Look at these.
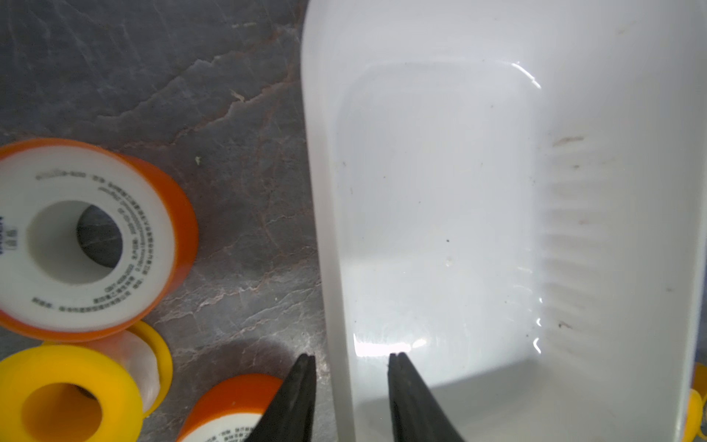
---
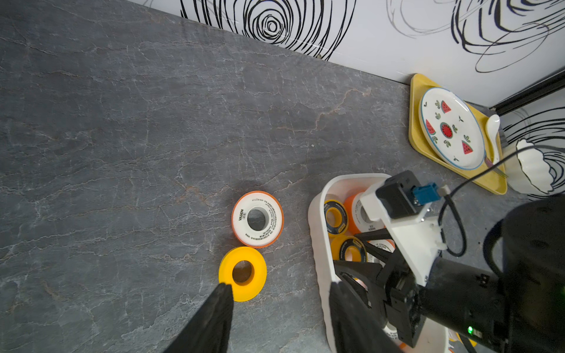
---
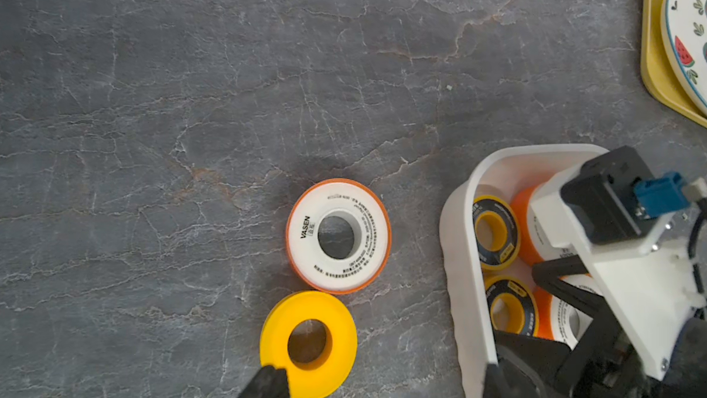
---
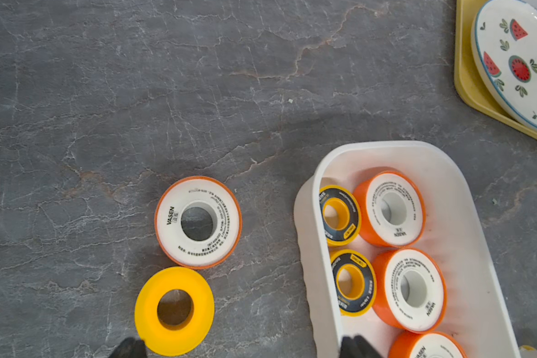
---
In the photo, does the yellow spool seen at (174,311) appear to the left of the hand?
yes
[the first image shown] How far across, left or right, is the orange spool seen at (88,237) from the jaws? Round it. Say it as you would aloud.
left by five inches
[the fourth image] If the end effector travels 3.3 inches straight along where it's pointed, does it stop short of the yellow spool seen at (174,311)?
yes
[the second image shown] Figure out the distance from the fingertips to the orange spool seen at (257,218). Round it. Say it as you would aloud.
eight inches
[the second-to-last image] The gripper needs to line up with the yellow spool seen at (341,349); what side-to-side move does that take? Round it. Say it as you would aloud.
left by one inch
